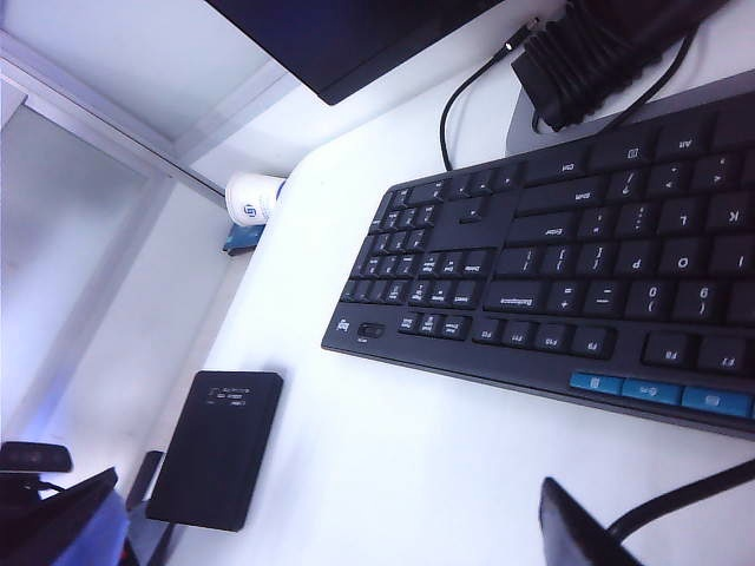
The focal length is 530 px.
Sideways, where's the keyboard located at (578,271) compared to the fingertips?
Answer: right: 0.096 metres
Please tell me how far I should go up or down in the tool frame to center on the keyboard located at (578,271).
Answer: down: 0.044 metres
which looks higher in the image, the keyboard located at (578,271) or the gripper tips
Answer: the keyboard located at (578,271)
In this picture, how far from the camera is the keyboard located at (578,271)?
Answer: 0.248 metres
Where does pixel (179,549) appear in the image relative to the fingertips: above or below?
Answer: below
